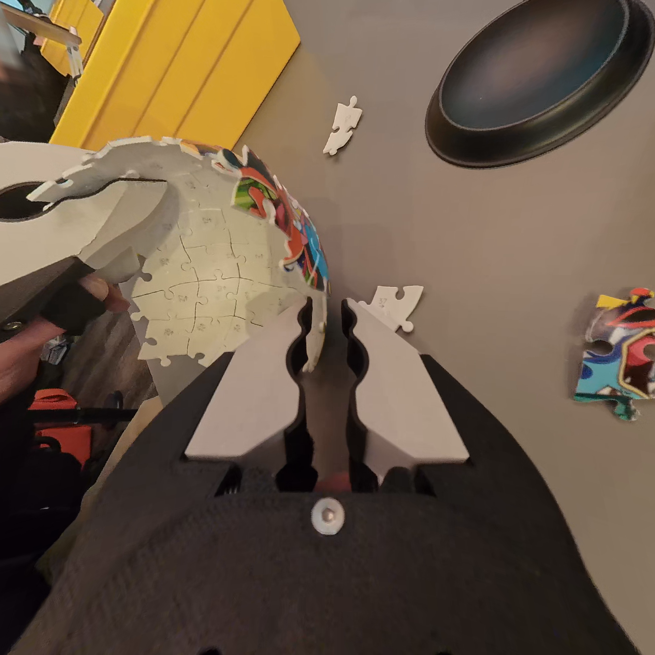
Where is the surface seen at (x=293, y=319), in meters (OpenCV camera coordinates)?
(-0.014, -0.003, 0.113)

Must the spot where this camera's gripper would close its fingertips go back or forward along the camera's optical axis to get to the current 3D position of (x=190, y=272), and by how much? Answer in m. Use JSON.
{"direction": "forward", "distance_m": 0.019}

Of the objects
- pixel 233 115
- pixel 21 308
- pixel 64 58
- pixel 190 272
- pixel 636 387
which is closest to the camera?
pixel 636 387

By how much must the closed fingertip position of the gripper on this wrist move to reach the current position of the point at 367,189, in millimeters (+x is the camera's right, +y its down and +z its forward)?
(26, -75, 26)

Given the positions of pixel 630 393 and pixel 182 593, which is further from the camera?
pixel 630 393

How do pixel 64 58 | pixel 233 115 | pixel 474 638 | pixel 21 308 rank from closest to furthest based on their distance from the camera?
pixel 474 638 → pixel 21 308 → pixel 233 115 → pixel 64 58

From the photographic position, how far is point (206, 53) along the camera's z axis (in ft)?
0.758

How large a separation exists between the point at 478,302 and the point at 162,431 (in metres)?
0.131

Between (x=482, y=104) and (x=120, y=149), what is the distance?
0.165m

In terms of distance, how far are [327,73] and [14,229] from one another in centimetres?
24.7

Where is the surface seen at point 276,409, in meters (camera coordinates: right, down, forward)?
(-0.014, 0.022, 0.074)

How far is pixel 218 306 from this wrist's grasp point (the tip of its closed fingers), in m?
0.075

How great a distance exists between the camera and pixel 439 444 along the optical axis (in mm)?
66

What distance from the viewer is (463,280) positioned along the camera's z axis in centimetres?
13.3

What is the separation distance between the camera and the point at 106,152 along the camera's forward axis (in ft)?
0.358

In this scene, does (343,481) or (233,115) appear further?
(233,115)

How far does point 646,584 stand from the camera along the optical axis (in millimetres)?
82

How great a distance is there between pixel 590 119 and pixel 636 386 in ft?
0.364

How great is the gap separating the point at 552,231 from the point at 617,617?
0.440ft

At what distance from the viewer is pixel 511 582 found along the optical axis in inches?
1.67

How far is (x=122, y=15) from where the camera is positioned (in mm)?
315

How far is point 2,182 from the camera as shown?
0.116 m

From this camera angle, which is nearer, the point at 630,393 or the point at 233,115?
the point at 630,393

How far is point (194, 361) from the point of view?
0.785 feet

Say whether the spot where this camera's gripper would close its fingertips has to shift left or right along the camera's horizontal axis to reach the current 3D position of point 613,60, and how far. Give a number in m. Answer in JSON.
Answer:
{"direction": "right", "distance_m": 0.114}

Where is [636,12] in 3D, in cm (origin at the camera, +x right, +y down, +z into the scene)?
(12.6, -12.9, 11.2)

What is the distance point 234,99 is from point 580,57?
268 mm
